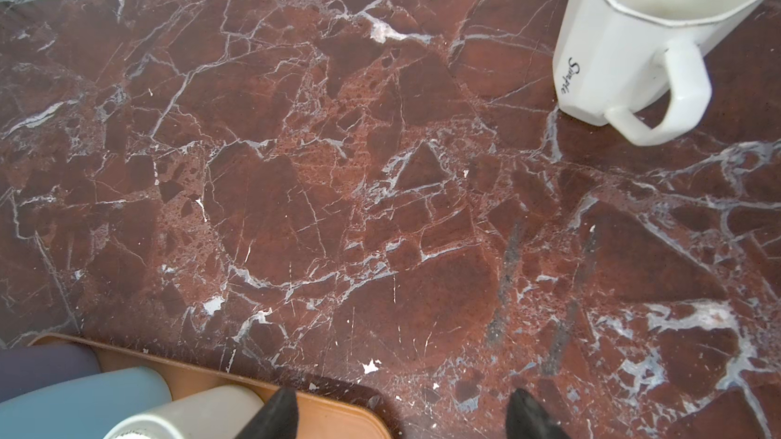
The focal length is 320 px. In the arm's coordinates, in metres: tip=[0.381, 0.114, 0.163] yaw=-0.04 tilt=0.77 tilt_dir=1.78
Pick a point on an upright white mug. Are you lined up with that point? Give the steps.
Upright white mug: at (640, 37)
Going straight down, the gripper lands at: (442, 350)
Offset right in the picture ≈ 0.114 m
Offset up in the picture ≈ 0.147 m
Picture right, in the arm's axes = (cos(yaw), sin(yaw)) = (cos(-0.04), sin(-0.04)) = (0.999, -0.040)
Picture up, in the arm's axes = (-sin(yaw), cos(yaw)) = (0.040, 0.999)
Move = offset right × picture right + offset up × picture up = 0.114 × (0.999, -0.040) + 0.147 × (0.040, 0.999) = (0.120, 0.142) m
Goal = tip + move = (0.381, 0.114) + (0.120, 0.142) = (0.501, 0.256) m
Distance to move = √(0.120² + 0.142²) = 0.186 m
Lined up (within 0.02 m)? 0.186 ≥ 0.02, so no
